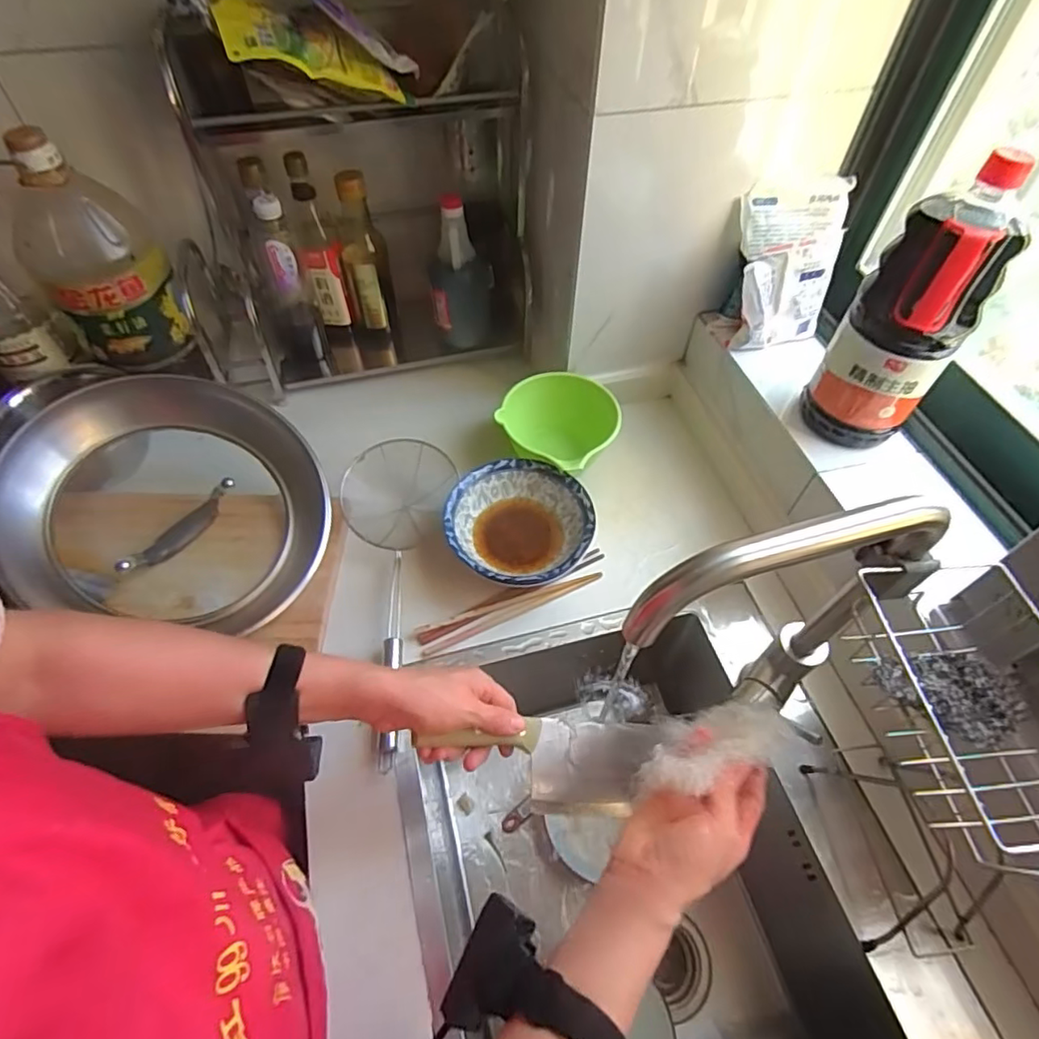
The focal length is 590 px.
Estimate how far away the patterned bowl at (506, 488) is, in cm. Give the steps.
Edge pixels: (441, 522), (595, 522)
True size ≈ 19.2 cm
Apparent size = 595 - 441 = 154 px
Distance = focal length · true size / apparent size = 590 · 19.2 / 154 = 73.6 cm
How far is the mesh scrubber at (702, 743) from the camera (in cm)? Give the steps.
Edge pixels: (637, 773), (786, 726)
True size ≈ 12.4 cm
Apparent size = √((786 - 637)² + (773 - 726)²) = 156 px
Distance = focal length · true size / apparent size = 590 · 12.4 / 156 = 46.9 cm
